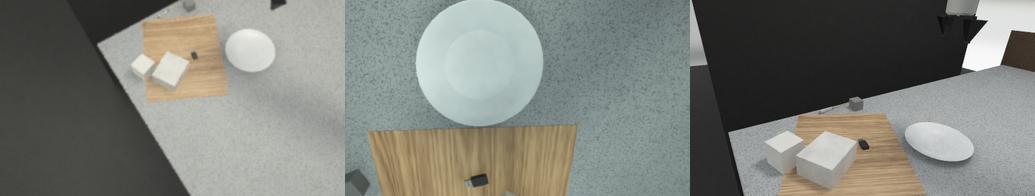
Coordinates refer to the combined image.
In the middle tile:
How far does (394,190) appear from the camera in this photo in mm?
399

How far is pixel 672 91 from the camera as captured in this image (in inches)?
16.62

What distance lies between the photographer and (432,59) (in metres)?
0.33

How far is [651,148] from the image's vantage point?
45.4 centimetres

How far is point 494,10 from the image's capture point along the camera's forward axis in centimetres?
32.3

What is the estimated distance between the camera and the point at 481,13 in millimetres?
323

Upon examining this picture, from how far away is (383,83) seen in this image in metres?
0.34

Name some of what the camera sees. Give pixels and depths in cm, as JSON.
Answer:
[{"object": "plug", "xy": [476, 180], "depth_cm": 40.8}, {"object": "block", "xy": [351, 186], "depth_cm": 34.6}, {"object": "plate", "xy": [479, 62], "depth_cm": 35.1}]
